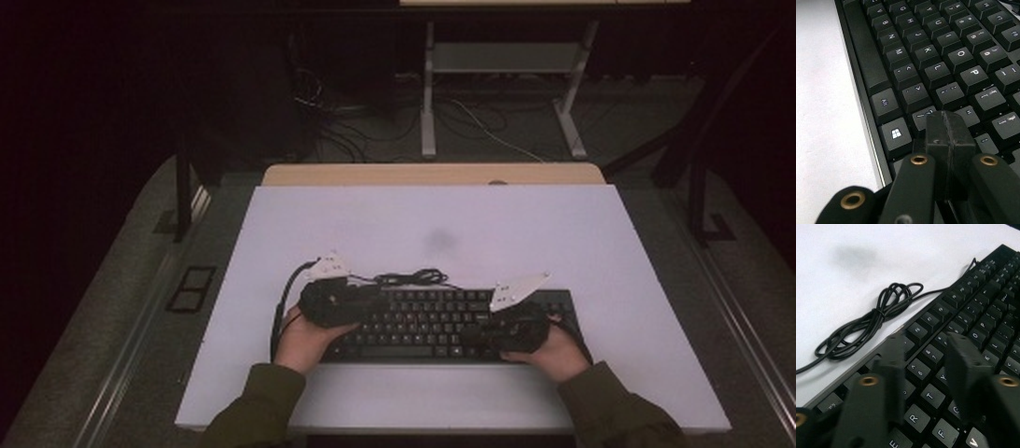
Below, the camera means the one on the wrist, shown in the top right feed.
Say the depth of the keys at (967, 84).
Approx. 124mm.
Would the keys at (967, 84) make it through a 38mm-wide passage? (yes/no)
Yes.
